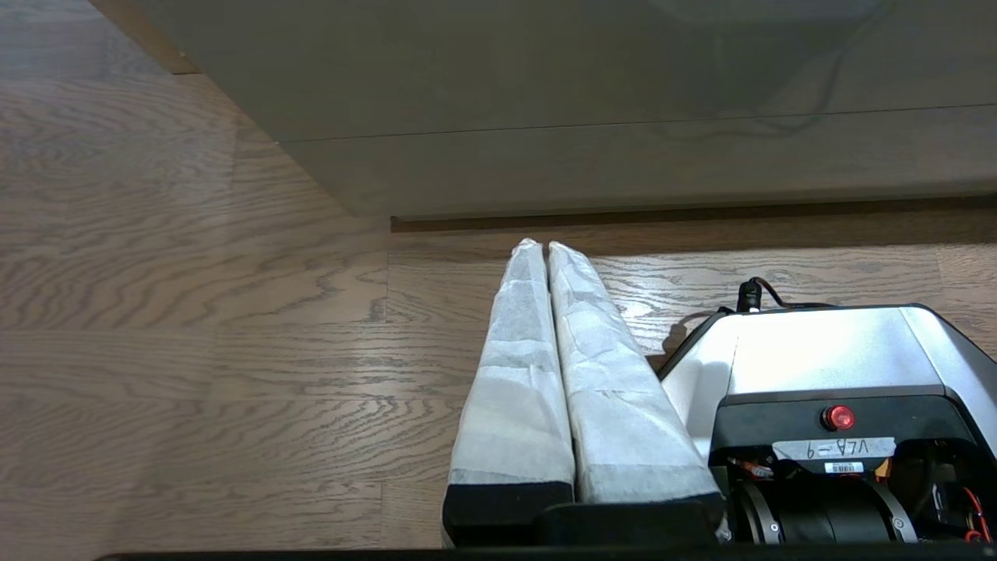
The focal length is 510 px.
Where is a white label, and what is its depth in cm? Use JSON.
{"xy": [839, 449], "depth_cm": 55.6}
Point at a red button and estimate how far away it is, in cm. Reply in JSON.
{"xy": [839, 418], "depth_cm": 55.3}
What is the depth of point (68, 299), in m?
0.899
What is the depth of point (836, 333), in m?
0.579
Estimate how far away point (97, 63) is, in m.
0.995
